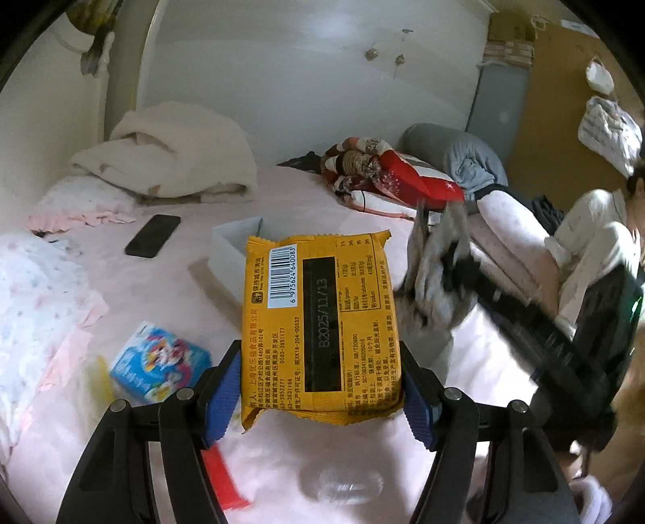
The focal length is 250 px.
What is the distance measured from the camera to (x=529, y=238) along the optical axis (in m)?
0.63

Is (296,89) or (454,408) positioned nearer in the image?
(454,408)

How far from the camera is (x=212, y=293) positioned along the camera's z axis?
0.36 m

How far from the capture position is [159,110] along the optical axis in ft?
1.80

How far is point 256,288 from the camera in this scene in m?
0.11

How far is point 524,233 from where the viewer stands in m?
0.64

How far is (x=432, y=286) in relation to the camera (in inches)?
7.89

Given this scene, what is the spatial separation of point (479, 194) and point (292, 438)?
1021 millimetres

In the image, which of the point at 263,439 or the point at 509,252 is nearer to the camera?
the point at 263,439

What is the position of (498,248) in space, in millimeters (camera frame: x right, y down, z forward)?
(678, -113, 751)

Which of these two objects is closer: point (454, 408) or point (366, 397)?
point (454, 408)

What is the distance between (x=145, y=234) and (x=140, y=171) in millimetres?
223

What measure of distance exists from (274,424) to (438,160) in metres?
1.12

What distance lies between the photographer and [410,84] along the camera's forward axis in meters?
0.96

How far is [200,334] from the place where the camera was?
0.991 feet

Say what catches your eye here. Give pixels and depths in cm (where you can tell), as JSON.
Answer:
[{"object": "red packet", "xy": [222, 480], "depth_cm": 16.8}, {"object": "blue carton", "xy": [159, 361], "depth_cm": 20.5}, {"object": "folded white blanket", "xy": [173, 161], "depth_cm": 53.8}, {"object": "floral quilt", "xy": [36, 290]}, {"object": "black phone", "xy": [153, 236], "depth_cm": 43.9}, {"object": "white bin", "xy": [232, 252], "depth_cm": 29.4}]

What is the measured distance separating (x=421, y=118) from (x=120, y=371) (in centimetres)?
158.9

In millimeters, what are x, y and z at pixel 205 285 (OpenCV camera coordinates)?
(-184, 12, 375)
